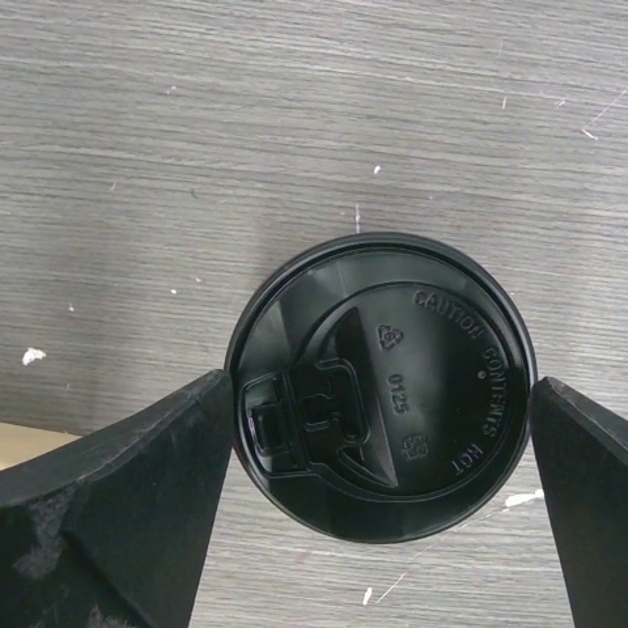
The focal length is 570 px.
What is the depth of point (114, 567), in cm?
8.5
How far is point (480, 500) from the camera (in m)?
0.147
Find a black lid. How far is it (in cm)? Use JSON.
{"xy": [381, 366], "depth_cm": 14.4}
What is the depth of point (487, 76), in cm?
24.7
